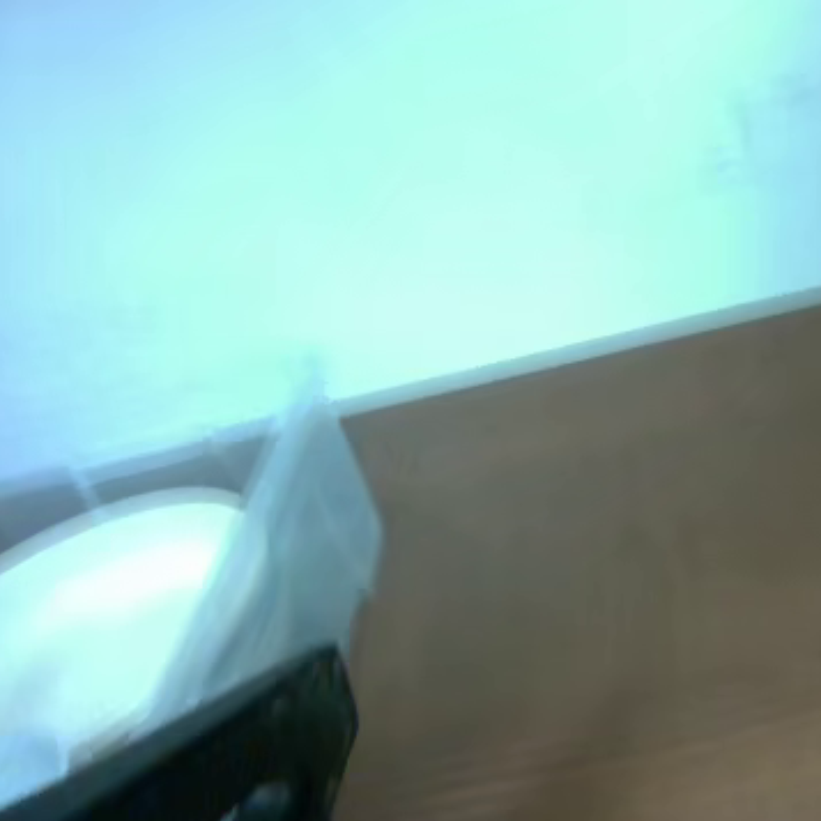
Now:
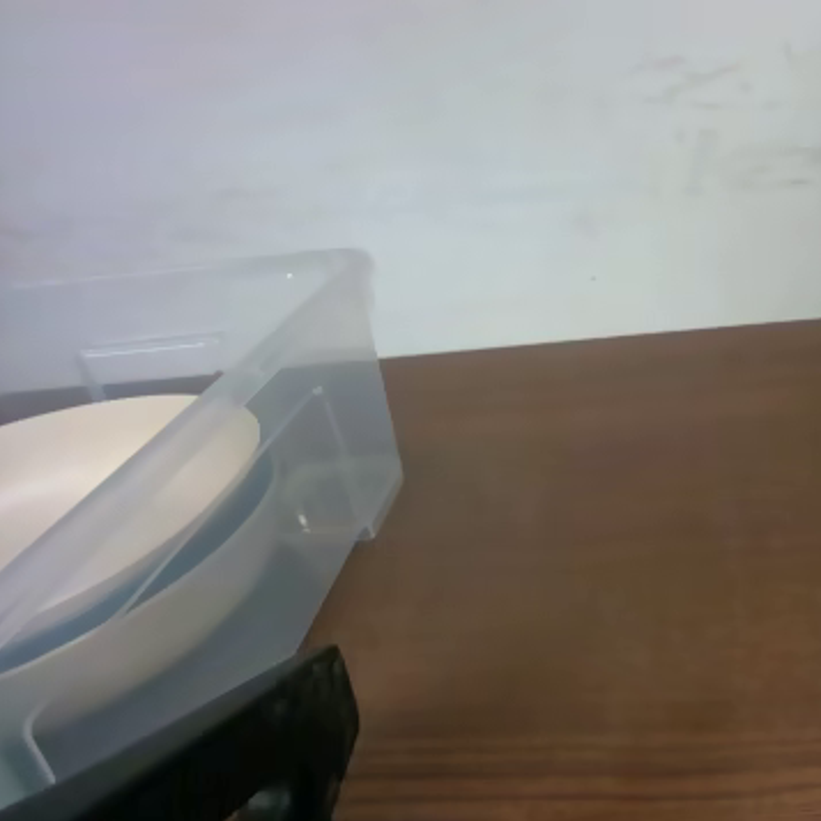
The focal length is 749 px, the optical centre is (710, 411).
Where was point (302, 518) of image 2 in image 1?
[310, 588]
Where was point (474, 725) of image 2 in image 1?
[488, 726]
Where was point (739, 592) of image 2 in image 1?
[677, 584]
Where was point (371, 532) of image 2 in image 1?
[367, 588]
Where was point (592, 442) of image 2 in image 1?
[538, 466]
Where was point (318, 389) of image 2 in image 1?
[304, 478]
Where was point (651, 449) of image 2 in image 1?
[590, 466]
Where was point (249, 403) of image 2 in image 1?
[262, 513]
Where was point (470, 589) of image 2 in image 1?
[460, 616]
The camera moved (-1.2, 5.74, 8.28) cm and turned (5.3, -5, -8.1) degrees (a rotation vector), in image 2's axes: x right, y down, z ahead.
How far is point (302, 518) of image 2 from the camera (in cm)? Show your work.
Same point in image 1: (310, 588)
Lens distortion: small
Corrected for the turn = (310, 588) rotated by (-5.3, 5, 8.1) degrees = (358, 600)
Shift in y = 600 - 518 = 82 px
Pixels from centre = 600 - 411 = 189 px
Depth = (focal length · move down - pixels from centre · move ahead) / shift = (749 · 5.74 - 189 · 8.28) / 82 = (4299.26 - 1564.92) / 82 = 2734.34 / 82 = 33.3 cm
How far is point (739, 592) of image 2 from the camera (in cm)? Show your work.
Same point in image 1: (677, 584)
Lens distortion: small
Corrected for the turn = (677, 584) rotated by (-5.3, 5, 8.1) degrees = (713, 656)
Shift in y = 656 - 592 = 64 px
Pixels from centre = 656 - 411 = 245 px
Depth = (focal length · move down - pixels from centre · move ahead) / shift = (749 · 5.74 - 245 · 8.28) / 64 = (4299.26 - 2028.6) / 64 = 2270.66 / 64 = 35.5 cm
